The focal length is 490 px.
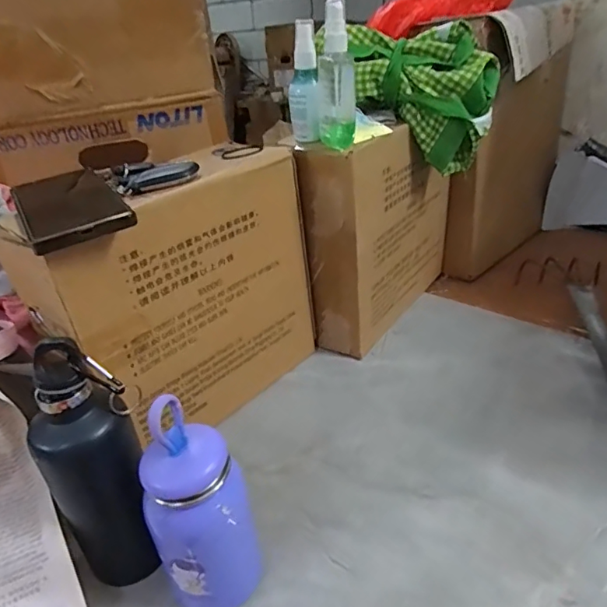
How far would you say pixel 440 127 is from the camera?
600 mm

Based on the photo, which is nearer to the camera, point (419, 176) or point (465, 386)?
point (465, 386)

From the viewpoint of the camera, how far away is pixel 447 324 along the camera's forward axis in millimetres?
694

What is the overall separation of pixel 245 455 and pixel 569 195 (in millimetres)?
802

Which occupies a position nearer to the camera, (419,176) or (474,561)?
(474,561)

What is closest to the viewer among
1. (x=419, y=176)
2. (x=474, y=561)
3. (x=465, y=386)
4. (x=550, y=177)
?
(x=474, y=561)

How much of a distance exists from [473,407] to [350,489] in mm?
172

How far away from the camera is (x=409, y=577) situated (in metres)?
0.402

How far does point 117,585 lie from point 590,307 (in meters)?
0.642

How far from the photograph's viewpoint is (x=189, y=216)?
0.462 meters

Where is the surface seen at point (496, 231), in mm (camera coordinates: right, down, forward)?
(333, -124, 845)

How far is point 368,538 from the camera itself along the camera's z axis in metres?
0.438

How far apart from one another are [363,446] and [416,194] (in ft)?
1.140

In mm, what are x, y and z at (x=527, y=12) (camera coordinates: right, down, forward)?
(322, -418, 706)

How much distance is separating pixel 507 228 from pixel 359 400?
48.5 cm

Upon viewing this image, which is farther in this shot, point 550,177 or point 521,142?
point 550,177

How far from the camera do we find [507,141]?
776mm

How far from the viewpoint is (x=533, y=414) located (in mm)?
535

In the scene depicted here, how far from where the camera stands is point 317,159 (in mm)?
547

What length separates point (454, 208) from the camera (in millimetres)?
779

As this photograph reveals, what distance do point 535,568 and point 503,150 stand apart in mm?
607

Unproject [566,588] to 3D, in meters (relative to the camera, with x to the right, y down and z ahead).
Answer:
(0.206, 0.224, 0.386)

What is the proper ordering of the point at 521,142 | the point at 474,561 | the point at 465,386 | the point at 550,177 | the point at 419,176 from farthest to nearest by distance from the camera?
1. the point at 550,177
2. the point at 521,142
3. the point at 419,176
4. the point at 465,386
5. the point at 474,561
